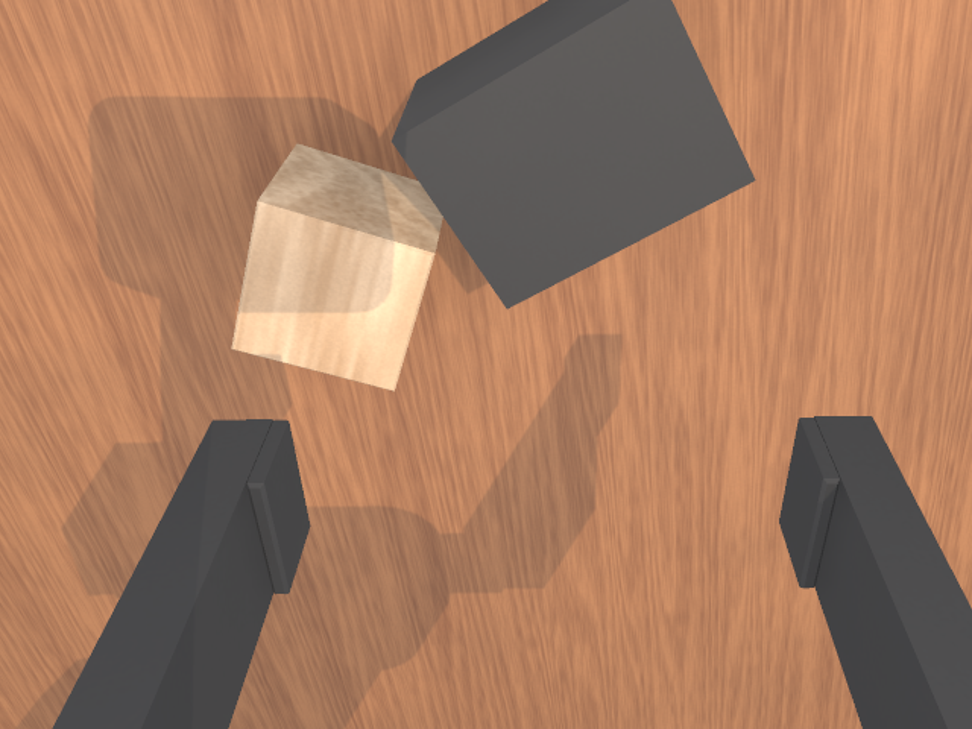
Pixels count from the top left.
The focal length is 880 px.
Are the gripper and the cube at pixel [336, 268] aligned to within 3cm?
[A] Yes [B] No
B
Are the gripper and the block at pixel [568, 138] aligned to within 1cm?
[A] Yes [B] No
B
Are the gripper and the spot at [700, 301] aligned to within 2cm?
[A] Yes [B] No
B
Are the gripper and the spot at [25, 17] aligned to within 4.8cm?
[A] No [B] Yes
A
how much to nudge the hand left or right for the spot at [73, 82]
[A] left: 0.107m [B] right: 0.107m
A
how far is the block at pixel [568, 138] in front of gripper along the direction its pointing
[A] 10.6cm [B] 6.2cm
B
